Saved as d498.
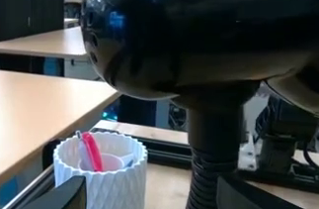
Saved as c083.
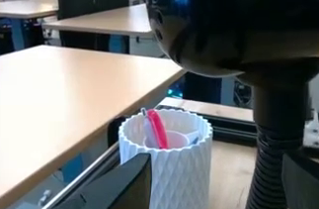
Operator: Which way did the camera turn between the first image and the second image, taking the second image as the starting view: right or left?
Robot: Right.
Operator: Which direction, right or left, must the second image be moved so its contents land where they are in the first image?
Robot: Left.
